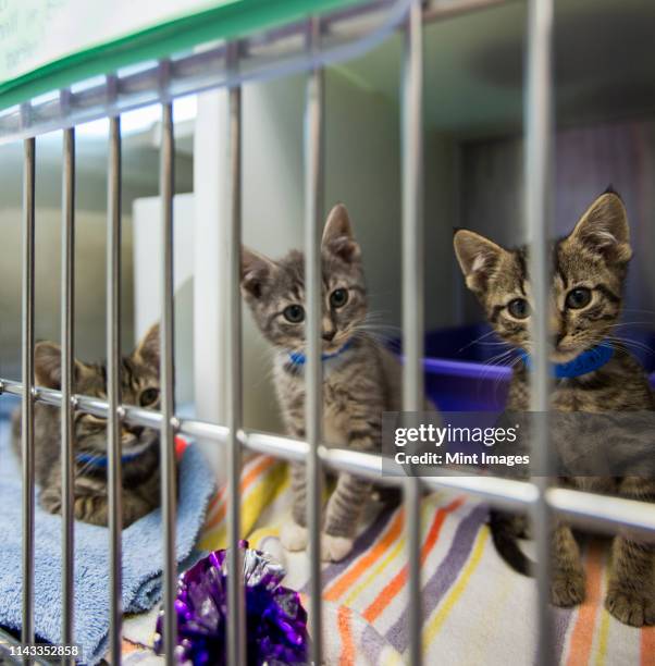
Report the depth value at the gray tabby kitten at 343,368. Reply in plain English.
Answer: That's 56.7 centimetres.
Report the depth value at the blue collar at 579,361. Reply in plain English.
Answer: That's 44.1 centimetres.
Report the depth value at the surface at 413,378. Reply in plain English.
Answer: That's 27.0 centimetres.
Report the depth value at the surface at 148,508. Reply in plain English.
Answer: That's 51.9 centimetres.
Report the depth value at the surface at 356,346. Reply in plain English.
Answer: That's 57.4 centimetres.
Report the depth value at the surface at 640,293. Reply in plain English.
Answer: That's 77.8 centimetres.
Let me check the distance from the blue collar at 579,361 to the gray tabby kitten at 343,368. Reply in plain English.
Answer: roughly 19.1 centimetres
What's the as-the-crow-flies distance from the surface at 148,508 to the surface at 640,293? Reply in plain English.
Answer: Roughly 56.6 centimetres in a straight line.
